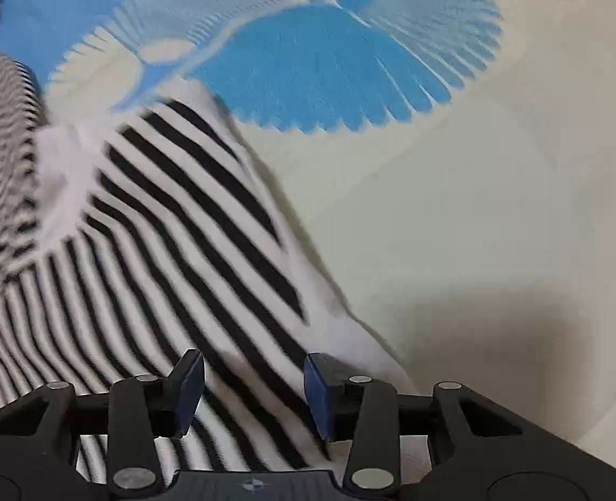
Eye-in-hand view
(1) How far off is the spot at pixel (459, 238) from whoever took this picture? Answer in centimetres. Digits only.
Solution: 20.4
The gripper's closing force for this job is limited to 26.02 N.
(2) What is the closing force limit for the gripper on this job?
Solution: The closing force limit is 26.02 N.
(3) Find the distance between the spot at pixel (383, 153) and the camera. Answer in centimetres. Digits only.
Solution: 22.8
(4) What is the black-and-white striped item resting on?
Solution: It is lying on a pale surface with a blue and cream pattern.
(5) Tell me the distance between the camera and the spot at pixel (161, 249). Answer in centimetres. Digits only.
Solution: 23.5
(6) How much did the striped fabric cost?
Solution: I can't tell its price from the photo.
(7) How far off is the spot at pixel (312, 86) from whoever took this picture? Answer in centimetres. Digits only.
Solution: 25.4
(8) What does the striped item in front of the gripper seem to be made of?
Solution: Soft woven or knitted fabric
